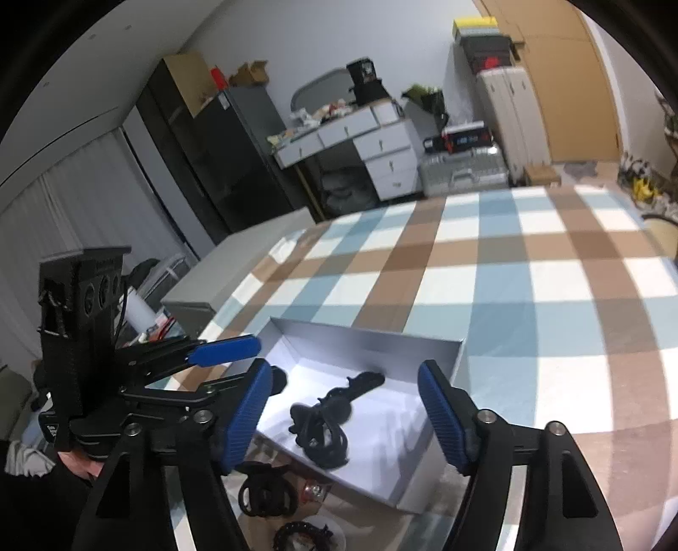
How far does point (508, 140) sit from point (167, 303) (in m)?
1.69

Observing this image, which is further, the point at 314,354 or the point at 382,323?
the point at 382,323

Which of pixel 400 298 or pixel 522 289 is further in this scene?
pixel 400 298

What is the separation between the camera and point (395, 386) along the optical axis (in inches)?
7.90

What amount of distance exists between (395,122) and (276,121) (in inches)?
43.34

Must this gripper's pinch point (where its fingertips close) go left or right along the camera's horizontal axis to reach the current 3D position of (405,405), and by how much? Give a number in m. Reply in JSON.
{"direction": "right", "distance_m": 0.044}

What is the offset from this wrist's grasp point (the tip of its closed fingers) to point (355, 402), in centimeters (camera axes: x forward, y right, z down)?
(7.5, 0.6, 5.3)

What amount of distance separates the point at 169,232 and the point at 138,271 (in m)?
1.27

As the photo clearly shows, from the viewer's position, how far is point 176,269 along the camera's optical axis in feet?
4.89

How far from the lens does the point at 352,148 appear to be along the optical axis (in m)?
1.84

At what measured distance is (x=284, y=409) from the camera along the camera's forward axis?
22.8 cm

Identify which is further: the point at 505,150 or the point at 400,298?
the point at 505,150

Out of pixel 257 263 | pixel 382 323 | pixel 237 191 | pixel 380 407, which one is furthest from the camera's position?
pixel 237 191

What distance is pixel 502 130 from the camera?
101.2cm

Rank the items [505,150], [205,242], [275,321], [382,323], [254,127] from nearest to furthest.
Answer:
[275,321]
[382,323]
[505,150]
[254,127]
[205,242]

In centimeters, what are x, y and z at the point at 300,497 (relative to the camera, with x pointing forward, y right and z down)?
(14.3, -3.3, 14.5)

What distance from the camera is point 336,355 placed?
0.757 ft

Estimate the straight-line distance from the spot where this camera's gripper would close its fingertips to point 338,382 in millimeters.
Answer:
109

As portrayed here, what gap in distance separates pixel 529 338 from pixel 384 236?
29.8 cm

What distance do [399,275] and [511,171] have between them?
4.473ft

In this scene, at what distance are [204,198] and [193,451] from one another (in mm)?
2808

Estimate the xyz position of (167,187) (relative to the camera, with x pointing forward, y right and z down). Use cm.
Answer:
(227.5, -203.4, -121.9)

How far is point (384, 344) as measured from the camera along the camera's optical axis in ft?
0.59

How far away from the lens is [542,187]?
0.34 m

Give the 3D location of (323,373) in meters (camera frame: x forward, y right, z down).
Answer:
(0.245, -0.022, 0.077)

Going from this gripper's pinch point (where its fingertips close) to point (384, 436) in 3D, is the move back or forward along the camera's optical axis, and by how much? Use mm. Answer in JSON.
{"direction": "forward", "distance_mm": 41}

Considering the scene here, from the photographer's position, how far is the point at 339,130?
1.40 meters
